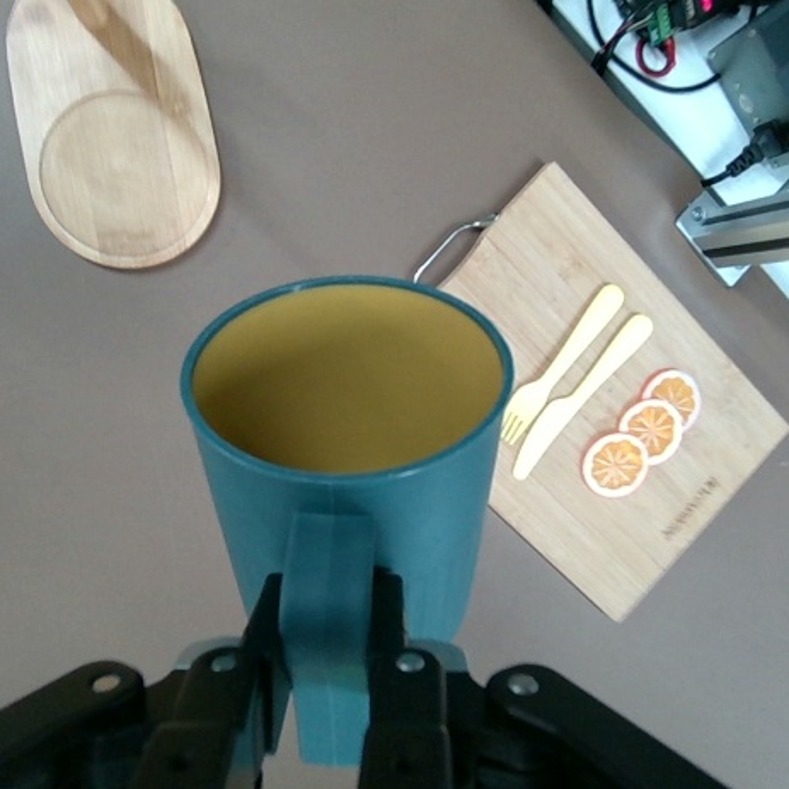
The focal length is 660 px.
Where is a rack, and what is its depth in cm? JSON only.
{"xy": [115, 135], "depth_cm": 48.0}
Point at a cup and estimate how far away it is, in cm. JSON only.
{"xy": [341, 484], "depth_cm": 13.6}
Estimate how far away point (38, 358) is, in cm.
49.6
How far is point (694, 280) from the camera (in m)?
0.58
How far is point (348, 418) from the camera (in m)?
0.21
